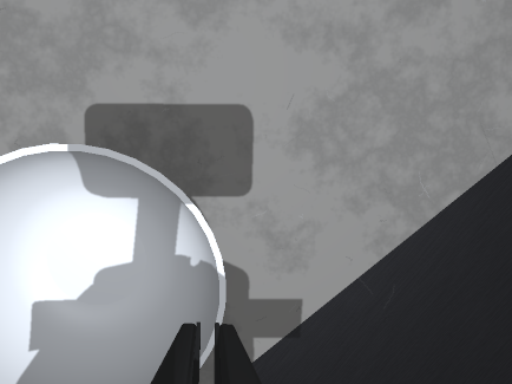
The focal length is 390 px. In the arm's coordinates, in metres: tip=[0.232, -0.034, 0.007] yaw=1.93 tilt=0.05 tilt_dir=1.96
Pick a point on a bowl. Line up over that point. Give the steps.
Bowl: pixel (65, 279)
Spot straight below the gripper: (200, 241)
Error right in the image ≈ -0.076 m
Error up in the image ≈ -0.031 m
Image right, in the arm's axes = (cos(yaw), sin(yaw)) = (cos(1.93), sin(1.93)) = (-0.352, 0.936)
Image up, in the arm's axes = (-sin(yaw), cos(yaw)) = (-0.936, -0.352)
Move = error right × image right + error up × image up = -0.076 × (-0.352, 0.936) + (-0.031) × (-0.936, -0.352) = (0.056, -0.060) m
Goal = tip + move = (0.232, -0.034) + (0.056, -0.060) = (0.288, -0.094) m
Distance to move = √(0.056² + (-0.060)²) = 0.082 m
Lined up already (within 0.02 m)? 0.082 ≥ 0.02, so no
